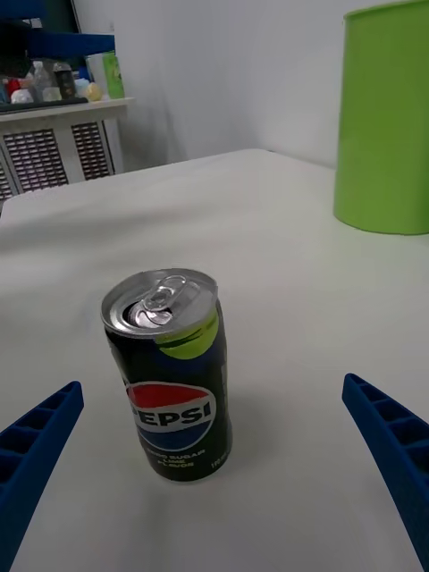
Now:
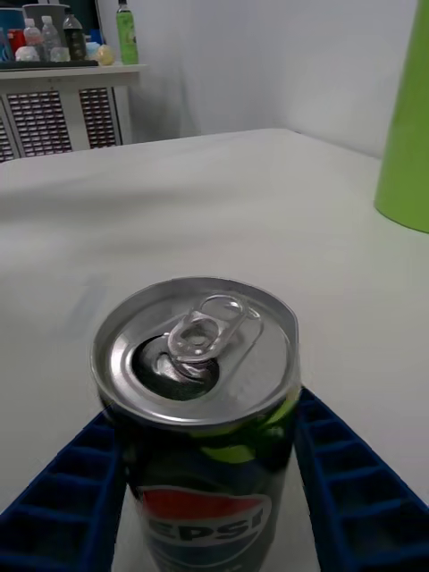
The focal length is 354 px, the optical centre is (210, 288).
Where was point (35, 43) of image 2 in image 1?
[28, 86]
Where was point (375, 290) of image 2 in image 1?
[324, 279]
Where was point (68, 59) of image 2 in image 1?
[59, 98]
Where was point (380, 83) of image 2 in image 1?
[335, 105]
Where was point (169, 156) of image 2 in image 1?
[155, 182]
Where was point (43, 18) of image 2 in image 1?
[34, 63]
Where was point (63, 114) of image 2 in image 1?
[58, 150]
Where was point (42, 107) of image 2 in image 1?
[37, 146]
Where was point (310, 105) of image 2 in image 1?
[280, 127]
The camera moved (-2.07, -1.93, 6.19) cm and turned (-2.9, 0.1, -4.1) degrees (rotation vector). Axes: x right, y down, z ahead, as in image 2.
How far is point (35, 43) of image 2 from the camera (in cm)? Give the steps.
In image 1: (28, 86)
Lens distortion: too large to triangulate
Estimated depth ≈ 134.0 cm
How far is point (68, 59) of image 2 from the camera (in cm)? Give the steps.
In image 1: (59, 98)
Lens distortion: too large to triangulate
Estimated depth ≈ 137.3 cm
